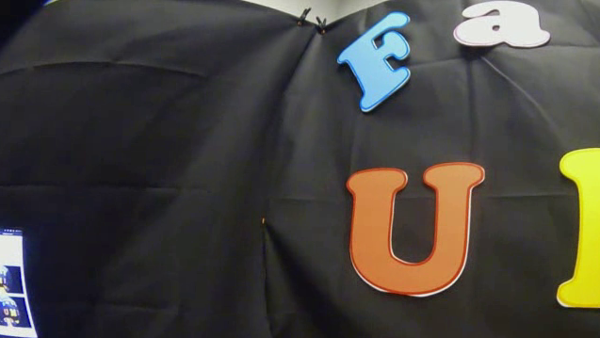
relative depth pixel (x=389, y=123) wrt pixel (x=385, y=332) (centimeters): 15.8
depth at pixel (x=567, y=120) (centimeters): 38.3
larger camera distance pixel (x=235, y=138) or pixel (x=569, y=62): pixel (x=235, y=138)
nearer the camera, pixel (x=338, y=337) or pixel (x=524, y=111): pixel (x=524, y=111)
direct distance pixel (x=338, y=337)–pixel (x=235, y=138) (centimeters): 64.6
